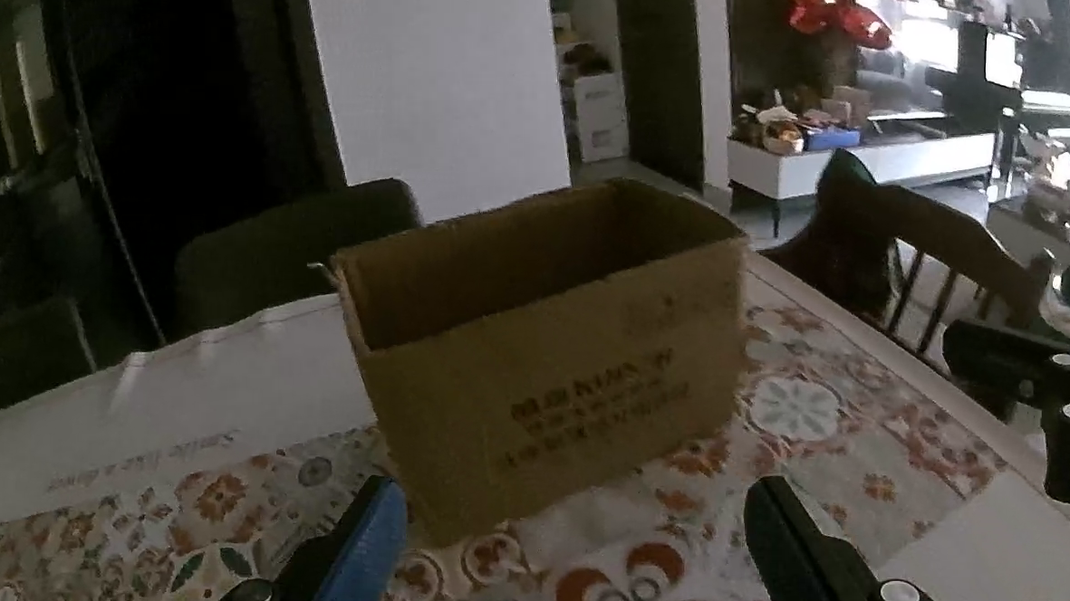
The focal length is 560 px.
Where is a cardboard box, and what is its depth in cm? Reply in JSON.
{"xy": [538, 346], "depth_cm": 28.0}
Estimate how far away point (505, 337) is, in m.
0.27
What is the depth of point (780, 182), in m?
2.20
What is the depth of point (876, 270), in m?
0.66
